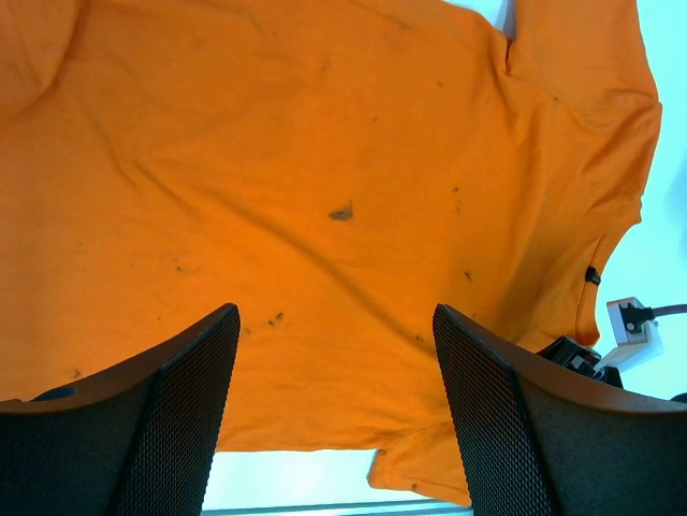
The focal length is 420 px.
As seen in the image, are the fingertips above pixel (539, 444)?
yes
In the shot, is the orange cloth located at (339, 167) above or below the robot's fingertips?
above
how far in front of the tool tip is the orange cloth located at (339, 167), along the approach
0.20 m
